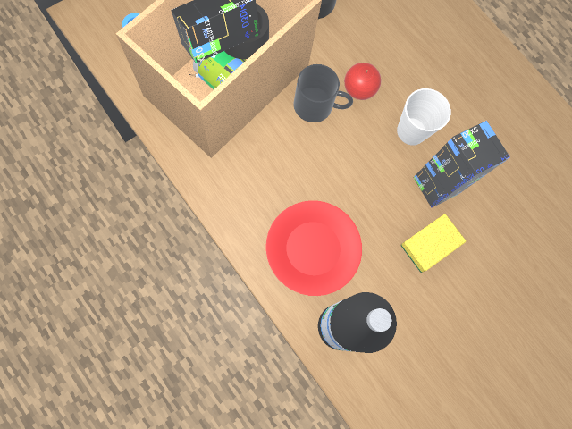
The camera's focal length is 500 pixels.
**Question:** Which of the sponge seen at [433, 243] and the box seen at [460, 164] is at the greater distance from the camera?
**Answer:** sponge

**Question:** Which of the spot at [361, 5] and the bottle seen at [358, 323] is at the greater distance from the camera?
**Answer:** spot at [361, 5]

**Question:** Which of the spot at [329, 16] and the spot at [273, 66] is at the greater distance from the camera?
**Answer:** spot at [329, 16]

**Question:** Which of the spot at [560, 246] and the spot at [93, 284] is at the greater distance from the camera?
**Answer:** spot at [93, 284]

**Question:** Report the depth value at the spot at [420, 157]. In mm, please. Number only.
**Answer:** 1058

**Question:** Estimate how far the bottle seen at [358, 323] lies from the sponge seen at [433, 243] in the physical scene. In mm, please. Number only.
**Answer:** 358

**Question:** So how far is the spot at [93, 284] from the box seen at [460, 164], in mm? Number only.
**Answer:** 1288

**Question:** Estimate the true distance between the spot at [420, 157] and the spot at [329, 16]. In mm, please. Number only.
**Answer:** 384

